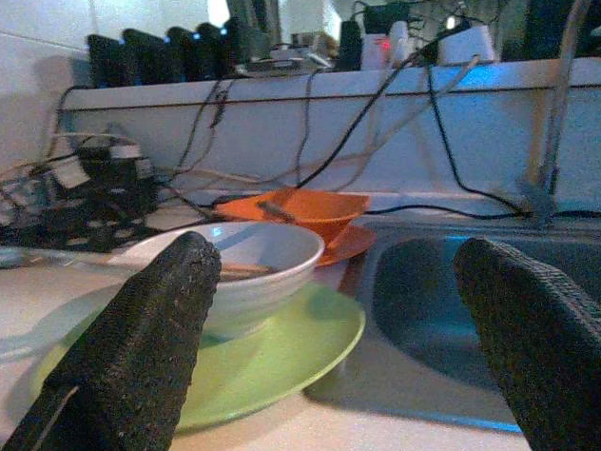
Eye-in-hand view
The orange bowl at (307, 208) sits 573 millimetres from the camera.
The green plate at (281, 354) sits 285 millimetres from the camera.
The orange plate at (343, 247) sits 499 millimetres from the camera.
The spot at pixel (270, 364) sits 275 millimetres from the camera.
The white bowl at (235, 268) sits 345 millimetres from the camera.
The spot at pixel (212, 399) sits 243 millimetres from the camera.
